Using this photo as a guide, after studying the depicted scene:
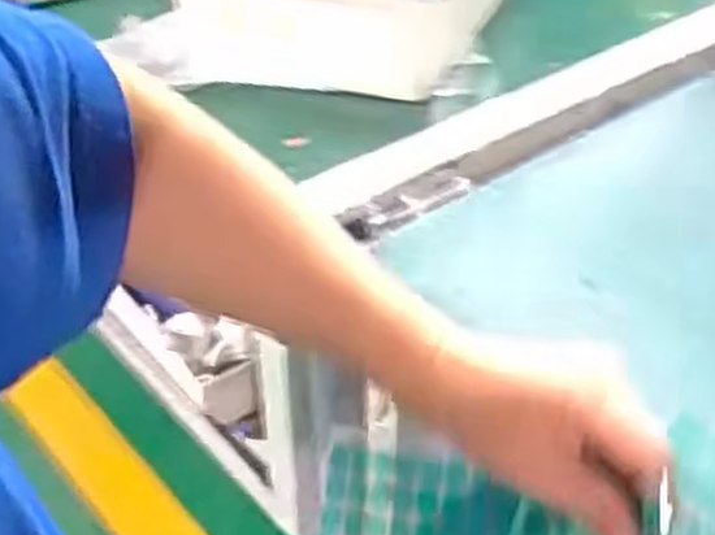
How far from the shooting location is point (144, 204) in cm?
39.9

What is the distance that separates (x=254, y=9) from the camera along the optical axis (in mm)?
928

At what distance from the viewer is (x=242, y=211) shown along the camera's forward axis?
382 mm

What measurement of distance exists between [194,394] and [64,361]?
607 millimetres

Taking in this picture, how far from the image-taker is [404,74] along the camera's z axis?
916 millimetres

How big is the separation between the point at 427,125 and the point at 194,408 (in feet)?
1.264

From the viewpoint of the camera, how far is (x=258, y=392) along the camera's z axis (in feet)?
3.336

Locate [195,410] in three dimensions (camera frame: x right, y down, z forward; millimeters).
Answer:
(-159, 142, 1046)

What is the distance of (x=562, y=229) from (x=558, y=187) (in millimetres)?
43

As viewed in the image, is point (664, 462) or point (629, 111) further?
point (629, 111)

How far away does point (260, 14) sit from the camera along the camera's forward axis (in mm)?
930

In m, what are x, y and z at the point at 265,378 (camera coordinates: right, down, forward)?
(-0.088, 0.107, 1.016)

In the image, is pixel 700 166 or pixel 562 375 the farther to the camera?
pixel 700 166

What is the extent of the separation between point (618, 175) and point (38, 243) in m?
0.591

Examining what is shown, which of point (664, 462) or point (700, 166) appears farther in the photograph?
point (700, 166)

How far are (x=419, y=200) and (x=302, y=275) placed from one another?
1.395 feet

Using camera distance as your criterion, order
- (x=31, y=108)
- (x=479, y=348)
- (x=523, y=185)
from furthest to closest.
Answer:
(x=523, y=185) > (x=479, y=348) > (x=31, y=108)

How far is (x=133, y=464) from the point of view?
5.005 feet

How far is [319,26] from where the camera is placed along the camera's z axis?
0.911 metres

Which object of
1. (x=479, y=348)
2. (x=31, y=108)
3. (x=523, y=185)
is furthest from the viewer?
(x=523, y=185)

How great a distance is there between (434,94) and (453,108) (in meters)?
0.033

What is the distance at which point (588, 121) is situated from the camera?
870mm

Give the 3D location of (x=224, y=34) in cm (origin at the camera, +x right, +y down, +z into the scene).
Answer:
(-12.7, -22.4, 98.4)
